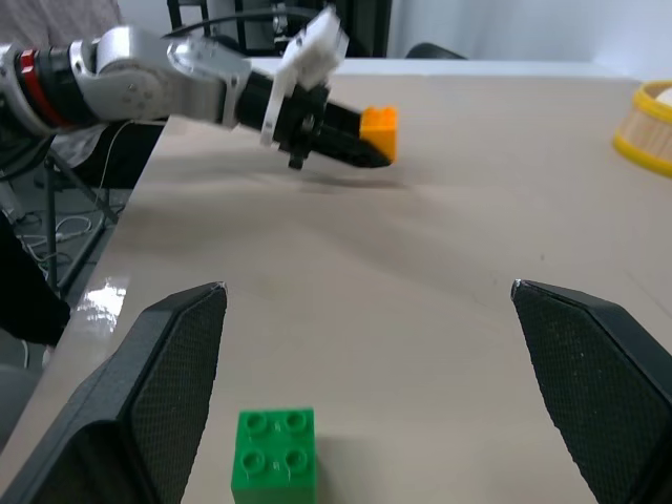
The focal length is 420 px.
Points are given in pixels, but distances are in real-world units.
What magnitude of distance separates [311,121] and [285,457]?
0.275m

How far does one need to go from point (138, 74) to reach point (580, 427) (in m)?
0.343

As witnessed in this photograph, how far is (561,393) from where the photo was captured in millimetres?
82

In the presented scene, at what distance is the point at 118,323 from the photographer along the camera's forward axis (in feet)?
0.817

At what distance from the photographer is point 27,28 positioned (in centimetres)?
88.7

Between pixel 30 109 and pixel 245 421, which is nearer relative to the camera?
pixel 245 421

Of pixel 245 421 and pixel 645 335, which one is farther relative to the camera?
pixel 245 421

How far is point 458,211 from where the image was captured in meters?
0.365

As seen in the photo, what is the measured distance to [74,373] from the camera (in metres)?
0.221

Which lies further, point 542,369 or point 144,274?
point 144,274

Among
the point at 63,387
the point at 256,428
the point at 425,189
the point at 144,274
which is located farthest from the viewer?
the point at 425,189

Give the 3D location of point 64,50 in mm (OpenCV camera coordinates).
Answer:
(-203, -151, 311)

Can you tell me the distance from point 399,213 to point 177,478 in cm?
30.6

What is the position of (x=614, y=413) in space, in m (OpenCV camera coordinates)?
(0.046, 0.026, 0.067)

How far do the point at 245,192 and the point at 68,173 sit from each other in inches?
34.44

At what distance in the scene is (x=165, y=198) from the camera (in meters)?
0.355

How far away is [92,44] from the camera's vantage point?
0.318m

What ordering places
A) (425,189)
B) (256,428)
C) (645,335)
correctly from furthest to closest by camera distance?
(425,189), (256,428), (645,335)

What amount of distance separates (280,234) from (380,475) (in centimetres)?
19.0

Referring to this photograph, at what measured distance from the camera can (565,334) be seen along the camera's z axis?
0.265 feet

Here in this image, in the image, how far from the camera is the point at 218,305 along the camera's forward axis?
94 millimetres

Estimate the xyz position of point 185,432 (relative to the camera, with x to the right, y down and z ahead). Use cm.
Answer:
(-2.6, 3.2, 7.3)

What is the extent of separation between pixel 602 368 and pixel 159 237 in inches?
12.01
